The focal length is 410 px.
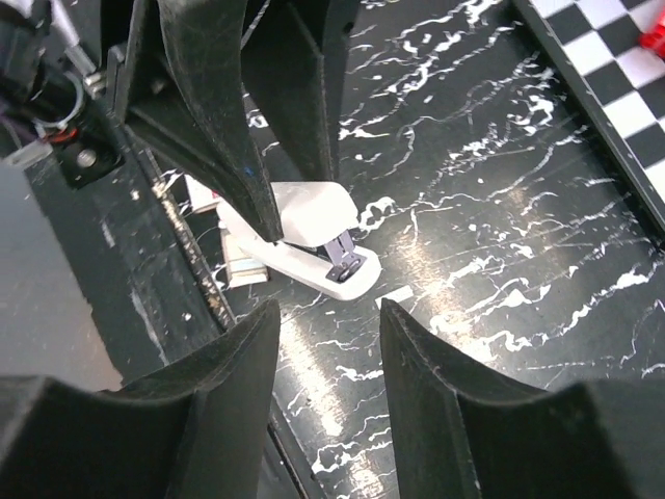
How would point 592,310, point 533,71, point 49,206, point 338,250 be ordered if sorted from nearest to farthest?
1. point 338,250
2. point 592,310
3. point 533,71
4. point 49,206

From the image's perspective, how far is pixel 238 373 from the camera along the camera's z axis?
8.6 centimetres

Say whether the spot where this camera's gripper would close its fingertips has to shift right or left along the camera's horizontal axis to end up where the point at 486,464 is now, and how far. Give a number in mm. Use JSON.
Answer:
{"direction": "right", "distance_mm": 22}

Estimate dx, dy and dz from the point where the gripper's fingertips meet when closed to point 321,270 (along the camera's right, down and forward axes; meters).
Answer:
(-0.004, -0.011, 0.059)

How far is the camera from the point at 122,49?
12.0 cm

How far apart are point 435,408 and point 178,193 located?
42.8 centimetres

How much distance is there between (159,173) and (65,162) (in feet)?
0.365

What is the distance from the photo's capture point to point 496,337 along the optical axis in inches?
15.48

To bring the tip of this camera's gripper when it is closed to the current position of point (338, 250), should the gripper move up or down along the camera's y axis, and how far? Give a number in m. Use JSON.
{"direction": "up", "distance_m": 0.021}

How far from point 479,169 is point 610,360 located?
220 mm

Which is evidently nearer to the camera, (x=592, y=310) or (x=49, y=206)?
(x=592, y=310)

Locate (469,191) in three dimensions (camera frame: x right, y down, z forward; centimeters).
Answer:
(13.8, -6.3, 41.2)

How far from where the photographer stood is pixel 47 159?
18.30 inches

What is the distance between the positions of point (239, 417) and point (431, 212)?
0.358 m

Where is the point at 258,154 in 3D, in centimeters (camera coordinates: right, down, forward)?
(-2.7, -3.6, 14.6)

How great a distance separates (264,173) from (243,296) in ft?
0.940

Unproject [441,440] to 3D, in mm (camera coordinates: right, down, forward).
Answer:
(18, 31, 67)

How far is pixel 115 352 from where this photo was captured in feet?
1.411

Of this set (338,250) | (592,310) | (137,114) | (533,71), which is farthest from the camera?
(533,71)

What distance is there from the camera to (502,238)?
404mm

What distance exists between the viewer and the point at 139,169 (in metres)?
0.455

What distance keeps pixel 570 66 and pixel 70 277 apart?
0.566 meters

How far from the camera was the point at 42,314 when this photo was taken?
17.46 inches

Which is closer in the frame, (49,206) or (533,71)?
(533,71)

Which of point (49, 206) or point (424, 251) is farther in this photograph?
point (49, 206)

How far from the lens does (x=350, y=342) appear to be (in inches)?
16.02

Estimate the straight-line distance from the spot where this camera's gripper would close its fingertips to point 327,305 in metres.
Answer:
0.266
